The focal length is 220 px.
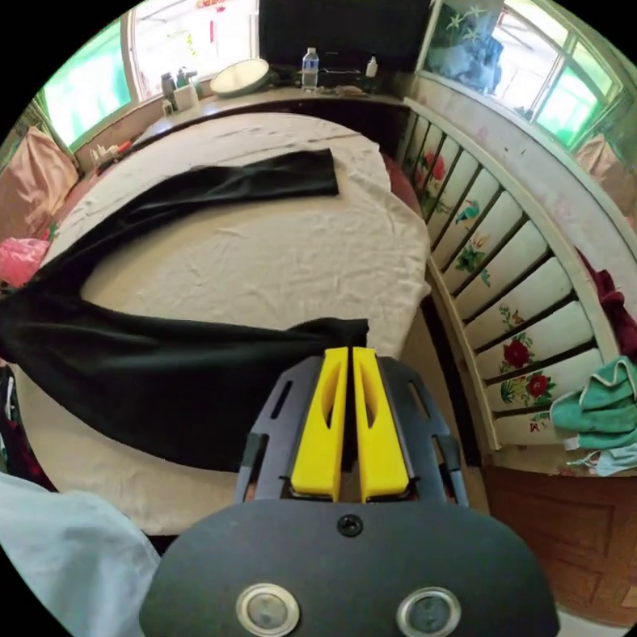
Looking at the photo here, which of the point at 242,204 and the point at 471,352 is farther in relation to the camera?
the point at 471,352

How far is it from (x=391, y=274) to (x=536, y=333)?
52.9 centimetres

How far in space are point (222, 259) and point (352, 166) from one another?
384mm

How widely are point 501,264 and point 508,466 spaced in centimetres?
82.2

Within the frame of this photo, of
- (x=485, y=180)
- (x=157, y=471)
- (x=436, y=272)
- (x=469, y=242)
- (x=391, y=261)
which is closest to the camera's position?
(x=157, y=471)

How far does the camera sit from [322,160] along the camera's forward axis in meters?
0.47

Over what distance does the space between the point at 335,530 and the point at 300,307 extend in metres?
0.30

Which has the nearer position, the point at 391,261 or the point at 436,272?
the point at 391,261

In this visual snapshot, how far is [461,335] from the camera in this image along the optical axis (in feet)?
2.73

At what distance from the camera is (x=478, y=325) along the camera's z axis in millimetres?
732

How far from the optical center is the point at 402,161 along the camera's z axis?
3.506 feet

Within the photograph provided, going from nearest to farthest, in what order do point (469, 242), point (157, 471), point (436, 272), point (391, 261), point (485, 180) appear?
point (157, 471) → point (391, 261) → point (485, 180) → point (469, 242) → point (436, 272)

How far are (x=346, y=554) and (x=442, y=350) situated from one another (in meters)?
1.26

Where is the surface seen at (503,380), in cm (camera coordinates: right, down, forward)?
(65.0, 19.8, 60.4)

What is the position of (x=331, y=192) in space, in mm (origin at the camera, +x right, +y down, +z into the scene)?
(20, -264, 440)

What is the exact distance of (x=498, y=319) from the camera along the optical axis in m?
0.62

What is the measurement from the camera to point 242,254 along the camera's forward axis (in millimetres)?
373

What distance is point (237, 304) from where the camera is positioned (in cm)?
33.1

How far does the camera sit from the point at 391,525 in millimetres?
36

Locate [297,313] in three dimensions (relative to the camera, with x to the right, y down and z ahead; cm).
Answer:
(-3.1, -0.8, 32.4)

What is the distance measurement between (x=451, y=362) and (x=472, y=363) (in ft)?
0.84

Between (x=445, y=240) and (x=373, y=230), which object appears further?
(x=445, y=240)

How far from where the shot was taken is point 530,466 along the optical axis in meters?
0.47
